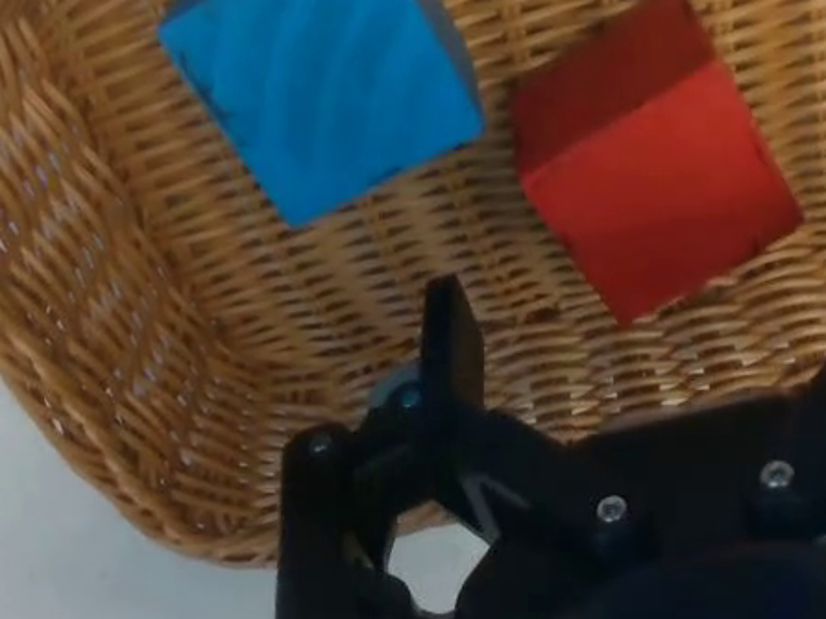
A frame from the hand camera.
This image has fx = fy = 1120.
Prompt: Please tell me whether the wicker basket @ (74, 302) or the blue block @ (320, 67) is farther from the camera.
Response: The wicker basket.

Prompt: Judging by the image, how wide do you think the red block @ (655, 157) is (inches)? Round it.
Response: 2 inches.

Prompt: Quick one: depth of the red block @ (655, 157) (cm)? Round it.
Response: 25 centimeters.

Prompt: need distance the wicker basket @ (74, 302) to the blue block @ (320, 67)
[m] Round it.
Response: 0.10 meters.

